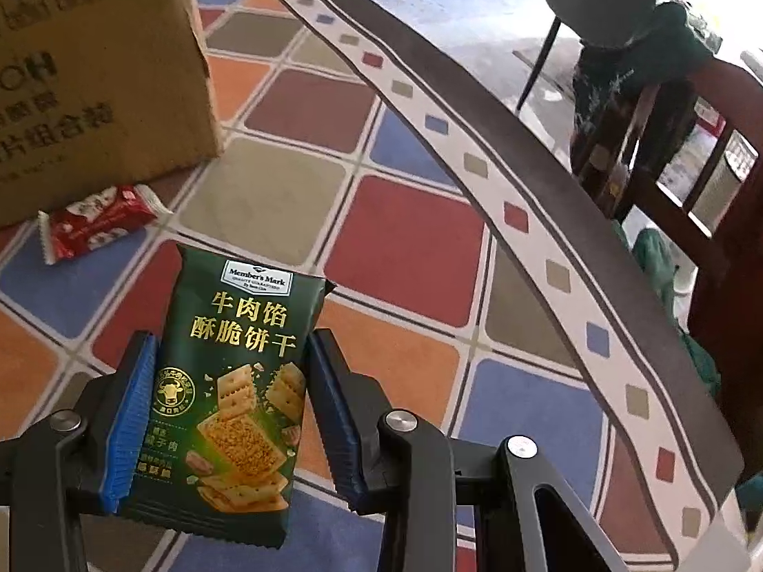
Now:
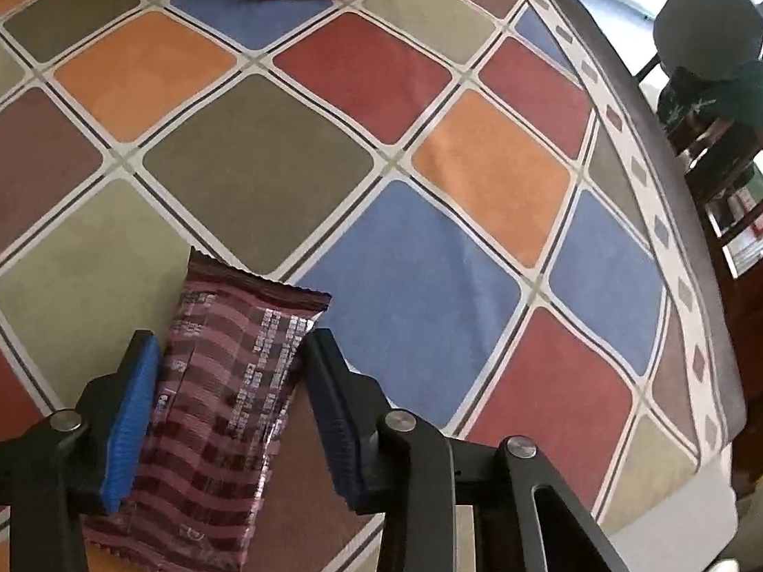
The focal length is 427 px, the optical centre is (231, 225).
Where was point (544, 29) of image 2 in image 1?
[408, 133]
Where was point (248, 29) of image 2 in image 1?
[65, 308]
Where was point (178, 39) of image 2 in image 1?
[7, 339]
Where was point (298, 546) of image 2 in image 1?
out of view
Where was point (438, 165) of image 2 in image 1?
hidden
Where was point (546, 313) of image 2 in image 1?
hidden
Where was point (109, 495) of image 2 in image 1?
on the gripper
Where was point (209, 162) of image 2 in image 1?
hidden
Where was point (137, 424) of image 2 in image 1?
on the gripper
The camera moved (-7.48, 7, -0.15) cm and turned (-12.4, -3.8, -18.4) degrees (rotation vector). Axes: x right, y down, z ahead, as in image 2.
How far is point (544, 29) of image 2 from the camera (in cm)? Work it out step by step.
Same point in image 1: (408, 133)
Lens distortion: too large to triangulate
Depth by eye ≈ 20.3 cm
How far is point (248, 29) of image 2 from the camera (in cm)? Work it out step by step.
Same point in image 1: (65, 308)
Lens distortion: too large to triangulate
Depth by eye ≈ 19.3 cm
